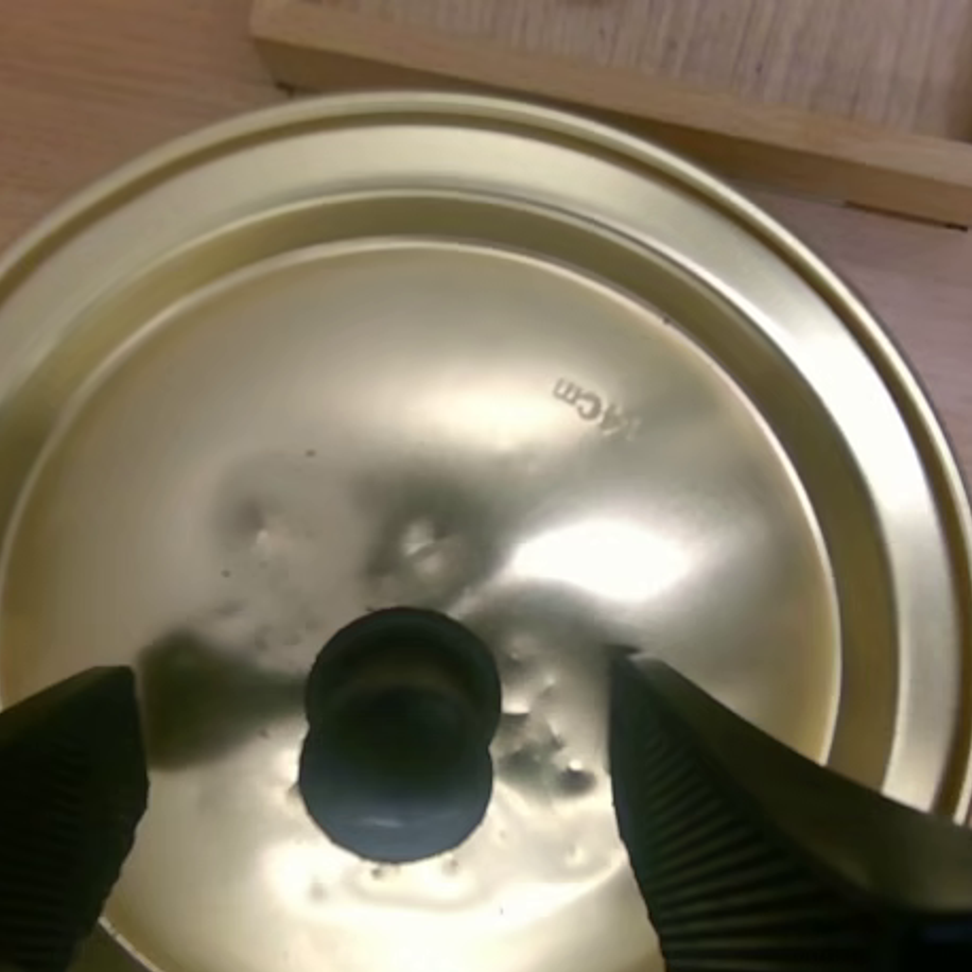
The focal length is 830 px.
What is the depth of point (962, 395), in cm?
19.2
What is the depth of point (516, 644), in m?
0.124
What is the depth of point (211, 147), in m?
0.111
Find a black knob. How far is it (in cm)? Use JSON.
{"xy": [400, 729], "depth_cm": 9.8}
